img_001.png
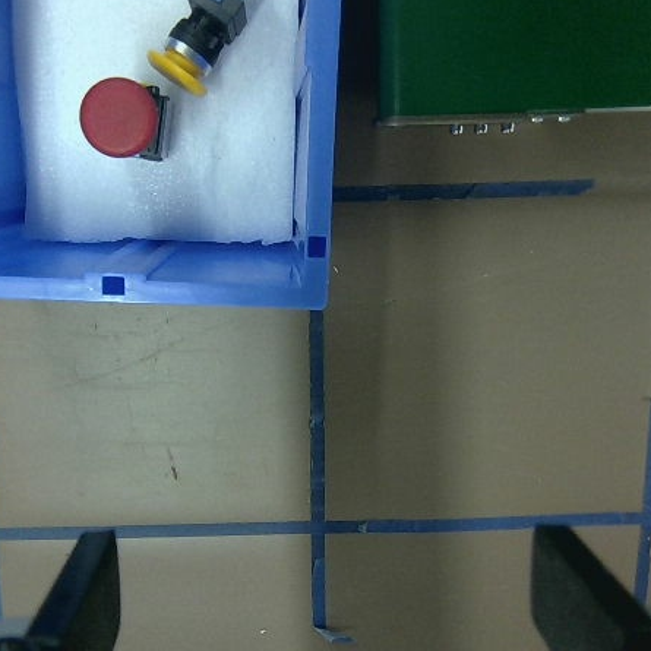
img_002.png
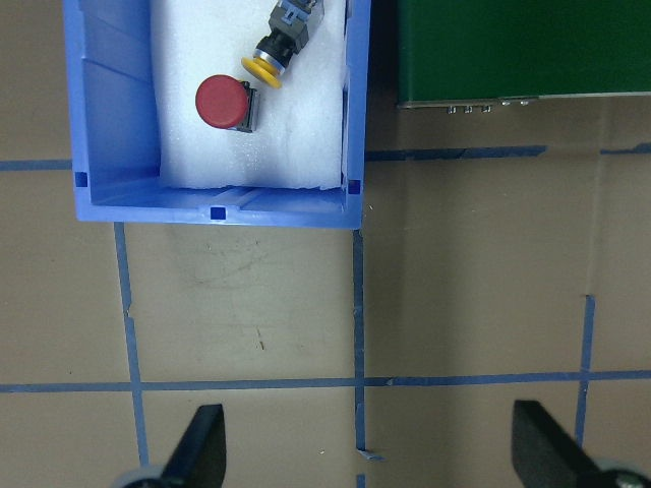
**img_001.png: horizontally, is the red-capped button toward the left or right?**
left

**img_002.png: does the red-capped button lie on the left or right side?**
left

